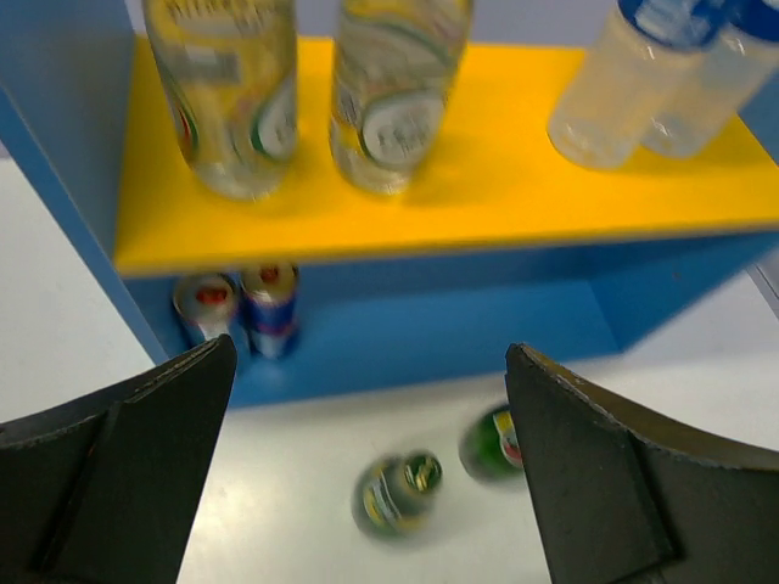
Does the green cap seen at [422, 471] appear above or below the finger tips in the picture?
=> The green cap seen at [422, 471] appears below the finger tips in the picture.
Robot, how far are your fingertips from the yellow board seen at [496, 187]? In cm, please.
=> The gap is 20.7 cm.
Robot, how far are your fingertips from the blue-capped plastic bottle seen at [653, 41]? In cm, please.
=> The gap is 26.0 cm.
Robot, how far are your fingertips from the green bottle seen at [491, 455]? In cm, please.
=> The gap is 32.1 cm.
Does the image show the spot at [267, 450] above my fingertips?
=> No.
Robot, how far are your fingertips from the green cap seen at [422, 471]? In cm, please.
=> The gap is 18.8 cm.
